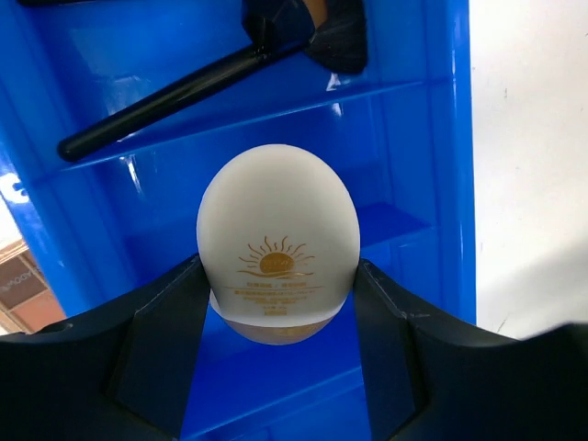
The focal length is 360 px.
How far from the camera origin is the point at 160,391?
96 millimetres

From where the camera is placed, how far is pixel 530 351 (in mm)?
41

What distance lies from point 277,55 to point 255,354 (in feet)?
0.65

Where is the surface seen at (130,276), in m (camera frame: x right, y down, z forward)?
(-0.097, 0.031, 0.212)

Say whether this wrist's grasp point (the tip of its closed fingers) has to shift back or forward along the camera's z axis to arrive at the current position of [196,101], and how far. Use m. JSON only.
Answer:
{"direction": "forward", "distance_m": 0.034}

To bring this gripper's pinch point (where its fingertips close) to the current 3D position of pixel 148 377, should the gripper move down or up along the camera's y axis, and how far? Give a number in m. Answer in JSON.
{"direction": "down", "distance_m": 0.021}

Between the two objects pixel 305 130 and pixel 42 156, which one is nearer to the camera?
pixel 42 156

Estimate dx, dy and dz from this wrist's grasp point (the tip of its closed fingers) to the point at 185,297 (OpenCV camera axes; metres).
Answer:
(-0.029, 0.007, -0.033)

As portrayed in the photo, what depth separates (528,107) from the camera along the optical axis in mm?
284

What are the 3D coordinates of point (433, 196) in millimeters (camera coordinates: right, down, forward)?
(82, -16, 211)

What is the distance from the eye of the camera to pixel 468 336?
0.227 ft

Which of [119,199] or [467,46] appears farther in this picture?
[119,199]

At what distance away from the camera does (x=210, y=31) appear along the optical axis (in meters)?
0.20

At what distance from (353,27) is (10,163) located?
0.617ft

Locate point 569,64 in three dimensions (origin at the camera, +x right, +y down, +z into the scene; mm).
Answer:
(218, -126, 283)

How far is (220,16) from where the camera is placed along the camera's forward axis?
0.20 m

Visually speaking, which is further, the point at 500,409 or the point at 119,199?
the point at 119,199

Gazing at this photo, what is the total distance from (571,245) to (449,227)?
0.23m

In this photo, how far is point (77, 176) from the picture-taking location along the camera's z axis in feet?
0.55

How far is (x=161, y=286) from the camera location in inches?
4.24

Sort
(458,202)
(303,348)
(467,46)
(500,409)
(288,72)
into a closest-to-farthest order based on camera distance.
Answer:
(500,409) < (467,46) < (458,202) < (288,72) < (303,348)

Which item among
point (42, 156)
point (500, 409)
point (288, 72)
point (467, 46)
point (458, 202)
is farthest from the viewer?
point (288, 72)

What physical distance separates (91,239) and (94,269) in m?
0.01

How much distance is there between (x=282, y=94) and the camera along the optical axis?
220 mm

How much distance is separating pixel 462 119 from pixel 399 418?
0.477 ft

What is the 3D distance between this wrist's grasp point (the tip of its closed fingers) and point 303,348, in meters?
0.13

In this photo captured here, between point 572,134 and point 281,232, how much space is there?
316 mm
